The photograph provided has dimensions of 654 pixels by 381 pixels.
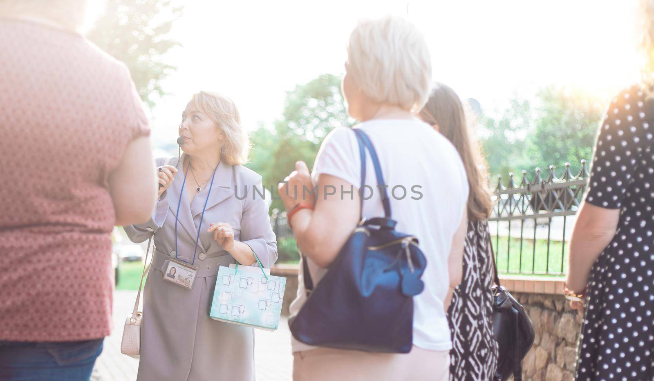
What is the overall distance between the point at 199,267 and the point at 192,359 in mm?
479

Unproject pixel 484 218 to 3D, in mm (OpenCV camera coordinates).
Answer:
(664, 118, 2859)

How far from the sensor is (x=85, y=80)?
5.78 ft

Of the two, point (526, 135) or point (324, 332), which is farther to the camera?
point (526, 135)

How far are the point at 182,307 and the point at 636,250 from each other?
7.39ft

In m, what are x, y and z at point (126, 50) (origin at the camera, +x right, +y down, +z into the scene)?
(-3.56, -2.50, 12.12)

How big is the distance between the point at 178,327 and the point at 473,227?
164 centimetres

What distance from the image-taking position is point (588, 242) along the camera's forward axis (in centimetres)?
229

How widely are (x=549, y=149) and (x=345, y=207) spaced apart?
38.2 m

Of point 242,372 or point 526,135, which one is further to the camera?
point 526,135

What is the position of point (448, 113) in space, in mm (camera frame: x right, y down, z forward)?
(521, -330, 2926)

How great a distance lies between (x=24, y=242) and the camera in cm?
169

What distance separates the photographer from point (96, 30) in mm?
11594

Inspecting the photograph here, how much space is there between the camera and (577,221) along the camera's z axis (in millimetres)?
2320

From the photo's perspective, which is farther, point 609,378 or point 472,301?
point 472,301

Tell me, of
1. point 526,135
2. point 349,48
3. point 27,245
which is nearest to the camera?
point 27,245

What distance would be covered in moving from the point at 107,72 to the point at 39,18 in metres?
0.22

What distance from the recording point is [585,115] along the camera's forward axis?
112 ft

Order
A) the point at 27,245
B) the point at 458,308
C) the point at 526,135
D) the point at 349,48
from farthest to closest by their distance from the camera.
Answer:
the point at 526,135 > the point at 458,308 > the point at 349,48 > the point at 27,245

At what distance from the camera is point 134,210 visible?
1926 millimetres

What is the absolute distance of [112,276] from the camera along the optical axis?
1908 millimetres

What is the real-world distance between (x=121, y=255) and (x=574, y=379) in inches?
2432

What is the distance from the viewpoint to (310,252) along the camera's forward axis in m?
1.96
